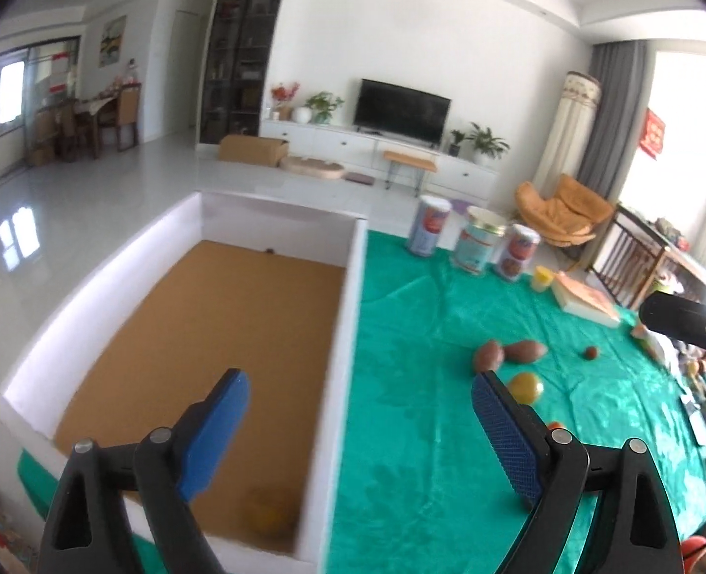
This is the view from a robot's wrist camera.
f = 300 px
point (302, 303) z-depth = 0.44 m
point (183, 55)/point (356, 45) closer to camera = point (356, 45)
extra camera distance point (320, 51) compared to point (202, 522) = 2.12 m
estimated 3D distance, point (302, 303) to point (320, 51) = 2.99 m
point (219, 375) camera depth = 0.31 m
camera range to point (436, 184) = 2.73 m
